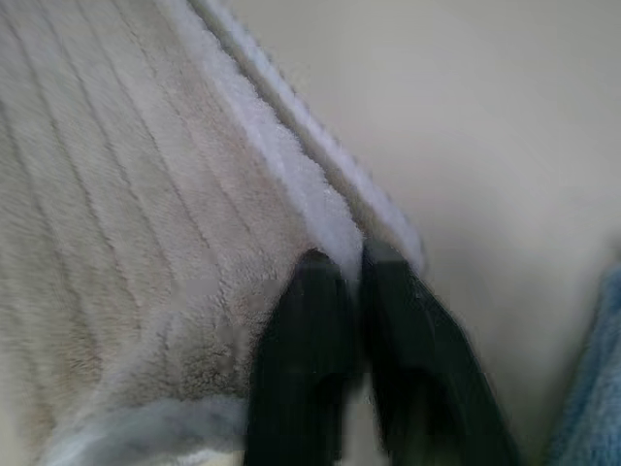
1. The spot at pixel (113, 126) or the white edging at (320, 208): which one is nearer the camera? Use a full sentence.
Comparing how far the spot at pixel (113, 126) and the white edging at (320, 208) are from the camera, the nearer is the white edging at (320, 208).
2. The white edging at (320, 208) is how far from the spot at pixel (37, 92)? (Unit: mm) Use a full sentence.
The Euclidean distance from the spot at pixel (37, 92) to the white edging at (320, 208) measures 102 millimetres.
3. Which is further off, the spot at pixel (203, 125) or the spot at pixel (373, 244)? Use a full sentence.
Of the spot at pixel (203, 125) and the spot at pixel (373, 244), the more distant from the viewpoint is the spot at pixel (203, 125).
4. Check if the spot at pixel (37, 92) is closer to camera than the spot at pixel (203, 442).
no
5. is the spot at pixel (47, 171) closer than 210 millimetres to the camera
yes
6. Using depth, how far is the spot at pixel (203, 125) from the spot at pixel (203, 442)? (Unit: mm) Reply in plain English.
Straight-line distance, the spot at pixel (203, 125) to the spot at pixel (203, 442): 87 millimetres.
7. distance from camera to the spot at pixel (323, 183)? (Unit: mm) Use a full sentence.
From where the picture was taken, the spot at pixel (323, 183) is about 104 millimetres away.
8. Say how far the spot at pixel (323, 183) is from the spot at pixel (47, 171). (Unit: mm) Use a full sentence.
The estimated distance from the spot at pixel (47, 171) to the spot at pixel (323, 183) is 81 millimetres.
